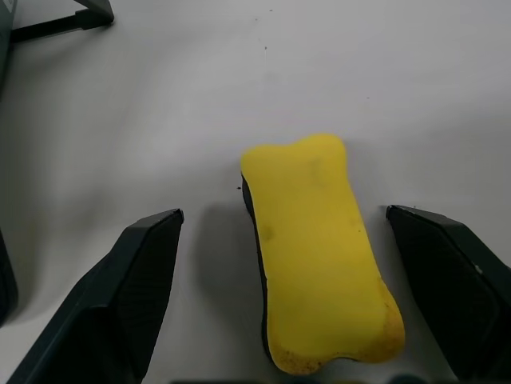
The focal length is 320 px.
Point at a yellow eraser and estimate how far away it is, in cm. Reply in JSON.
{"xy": [330, 308], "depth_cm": 7.6}
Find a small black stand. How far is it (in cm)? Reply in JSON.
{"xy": [98, 15], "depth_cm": 17.7}
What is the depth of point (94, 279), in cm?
6.2
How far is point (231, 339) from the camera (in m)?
0.091
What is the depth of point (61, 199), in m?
0.123
